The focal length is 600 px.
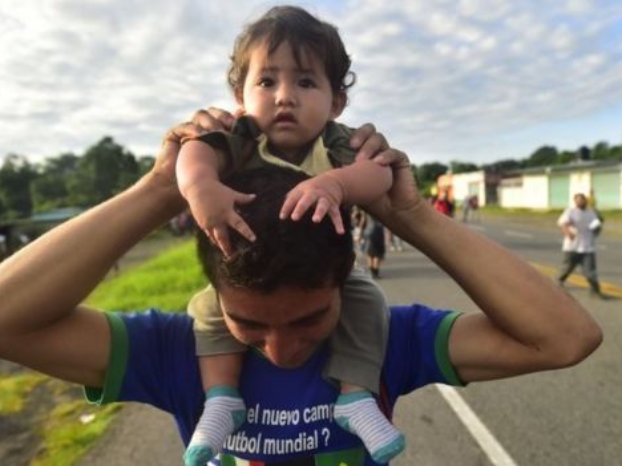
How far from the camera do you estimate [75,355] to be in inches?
66.7

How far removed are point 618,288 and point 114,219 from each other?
11070 millimetres

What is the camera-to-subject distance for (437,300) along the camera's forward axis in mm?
9954

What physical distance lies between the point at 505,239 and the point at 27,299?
22.1 m

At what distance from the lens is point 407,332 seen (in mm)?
1915

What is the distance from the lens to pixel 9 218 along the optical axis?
70.2 meters

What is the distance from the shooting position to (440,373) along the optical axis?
1860 millimetres

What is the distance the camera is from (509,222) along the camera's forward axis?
35.2 metres

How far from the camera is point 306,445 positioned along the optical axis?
1.70 meters

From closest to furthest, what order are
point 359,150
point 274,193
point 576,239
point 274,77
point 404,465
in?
point 274,193, point 359,150, point 274,77, point 404,465, point 576,239

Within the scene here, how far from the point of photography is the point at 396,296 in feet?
34.7

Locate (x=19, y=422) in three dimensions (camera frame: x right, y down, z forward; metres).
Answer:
(-2.75, 1.79, 5.68)

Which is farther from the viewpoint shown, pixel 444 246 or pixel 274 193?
pixel 444 246

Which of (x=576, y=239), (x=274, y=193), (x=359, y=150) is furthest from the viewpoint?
(x=576, y=239)

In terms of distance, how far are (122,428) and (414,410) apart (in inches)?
101

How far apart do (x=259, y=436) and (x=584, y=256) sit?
10205 millimetres

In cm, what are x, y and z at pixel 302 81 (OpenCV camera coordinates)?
(-3, -50, 200)

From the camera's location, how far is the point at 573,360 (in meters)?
1.66

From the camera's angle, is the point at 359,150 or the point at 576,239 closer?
the point at 359,150

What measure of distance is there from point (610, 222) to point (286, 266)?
33.9 metres

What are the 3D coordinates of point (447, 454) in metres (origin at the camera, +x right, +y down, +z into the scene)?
(0.98, 1.60, 4.31)

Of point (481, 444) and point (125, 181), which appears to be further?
point (125, 181)

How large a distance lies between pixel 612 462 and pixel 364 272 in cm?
310
